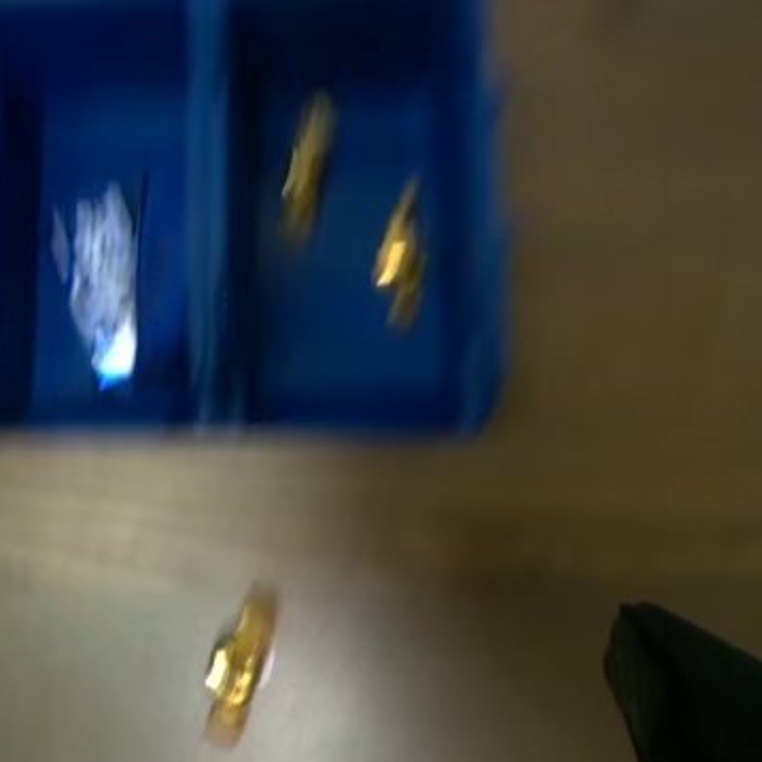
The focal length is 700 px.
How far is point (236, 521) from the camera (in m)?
0.302
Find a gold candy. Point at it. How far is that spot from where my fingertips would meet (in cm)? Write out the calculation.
Where the fingertips would meet: pixel (293, 602), depth ≈ 9.9 cm
Gold candy: pixel (302, 189), depth ≈ 31.3 cm
Ahead = object depth - fingertip depth = 31.3 - 9.9 = 21.4 cm
Right of the fingertips ≈ 0.5 cm
Down from the fingertips ≈ -12.0 cm
Straight-line distance = √(ahead² + right² + down²) = √(21.4² + 0.5² + (-12.0)²) = 24.5 cm
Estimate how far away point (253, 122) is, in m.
0.308
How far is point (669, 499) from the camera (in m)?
0.294
